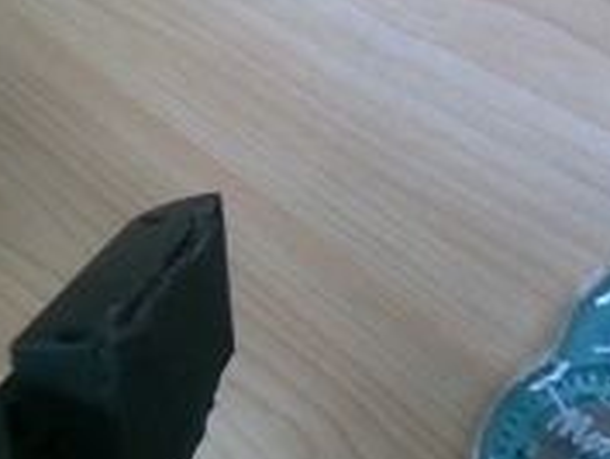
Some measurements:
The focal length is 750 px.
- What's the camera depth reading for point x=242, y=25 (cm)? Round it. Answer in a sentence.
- The camera is 19 cm from point x=242, y=25.
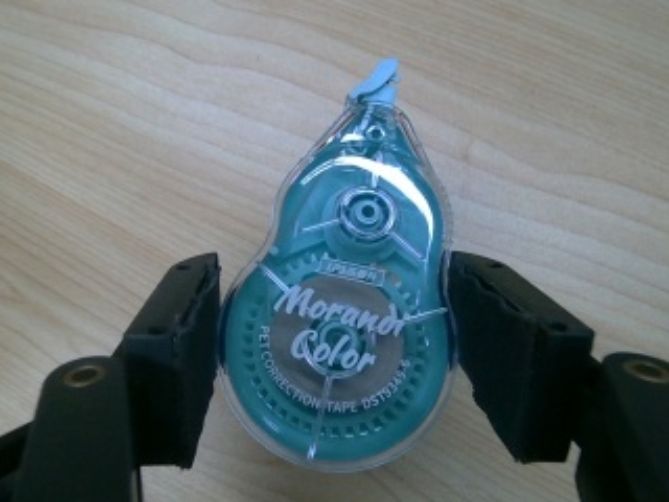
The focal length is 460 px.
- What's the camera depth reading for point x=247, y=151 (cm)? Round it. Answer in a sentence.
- The camera is 16 cm from point x=247, y=151.
